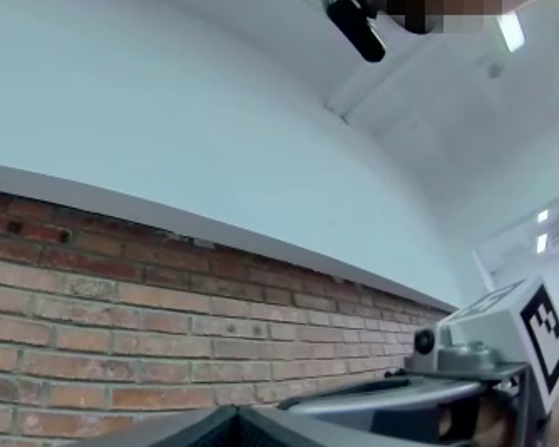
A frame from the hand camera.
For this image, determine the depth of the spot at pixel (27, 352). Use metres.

0.290 metres

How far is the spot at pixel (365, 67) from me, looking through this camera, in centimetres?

172.2 centimetres

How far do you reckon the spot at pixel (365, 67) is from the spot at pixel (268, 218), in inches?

62.9 inches

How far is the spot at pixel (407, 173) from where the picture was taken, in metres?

2.825 metres

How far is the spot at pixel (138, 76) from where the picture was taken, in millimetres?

746 millimetres

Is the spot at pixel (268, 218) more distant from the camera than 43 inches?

nope

